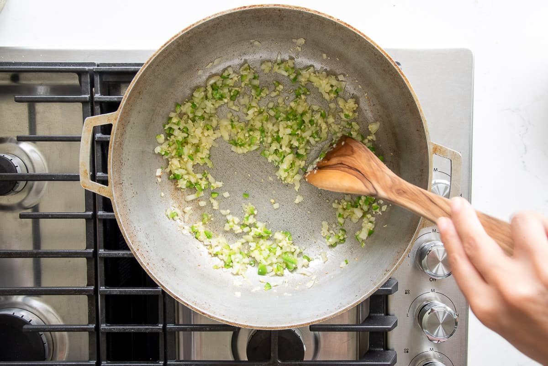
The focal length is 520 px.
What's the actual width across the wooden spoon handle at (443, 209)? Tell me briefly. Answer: The wooden spoon handle at (443, 209): about 24 mm.
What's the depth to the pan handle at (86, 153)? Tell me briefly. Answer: About 525 mm from the camera.
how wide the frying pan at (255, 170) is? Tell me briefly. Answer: Just about 380 mm.
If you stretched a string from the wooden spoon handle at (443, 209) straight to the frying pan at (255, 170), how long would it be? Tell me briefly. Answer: Just about 252 mm.
